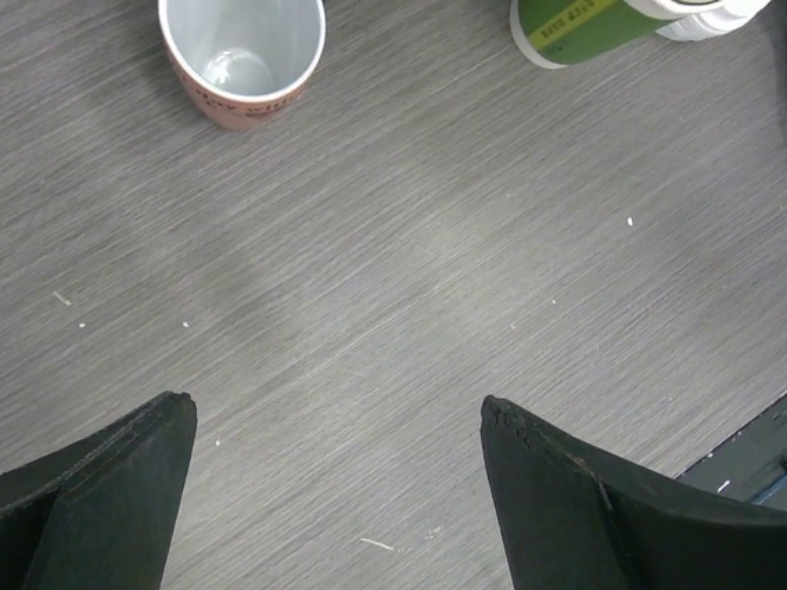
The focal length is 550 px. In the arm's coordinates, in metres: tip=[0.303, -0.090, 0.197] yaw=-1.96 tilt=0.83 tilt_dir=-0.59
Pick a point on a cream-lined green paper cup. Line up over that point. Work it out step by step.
Cream-lined green paper cup: pixel (557, 33)
Where the gripper would land: (272, 345)
Gap right in the image ≈ 0.158 m
Gap up in the image ≈ 0.178 m
Image right, in the arm's axes = (cos(yaw), sin(yaw)) = (cos(-1.96), sin(-1.96)) = (-0.379, -0.925)
Image up, in the arm's axes = (-sin(yaw), cos(yaw)) = (0.925, -0.379)
Move = gap right × image right + gap up × image up = 0.158 × (-0.379, -0.925) + 0.178 × (0.925, -0.379) = (0.105, -0.214) m
New position = tip + move = (0.303, -0.090) + (0.105, -0.214) = (0.408, -0.304) m
Distance to move = √(0.105² + (-0.214)²) = 0.238 m
Lined up to begin with (within 0.02 m)? 0.238 ≥ 0.02, so no
